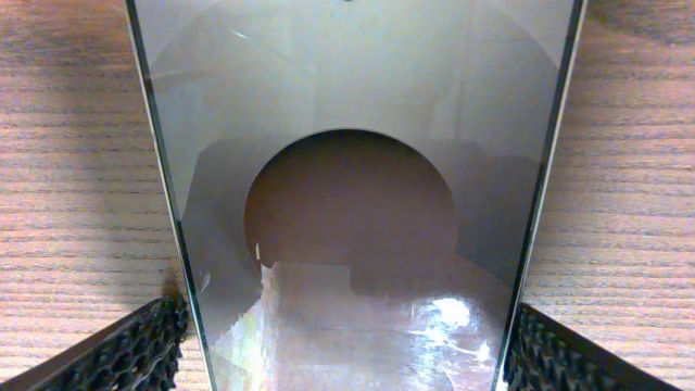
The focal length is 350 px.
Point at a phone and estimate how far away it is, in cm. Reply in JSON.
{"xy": [355, 114], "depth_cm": 6.8}
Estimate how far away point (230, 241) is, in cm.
7.9
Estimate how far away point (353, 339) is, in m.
0.089
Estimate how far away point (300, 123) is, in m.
0.069
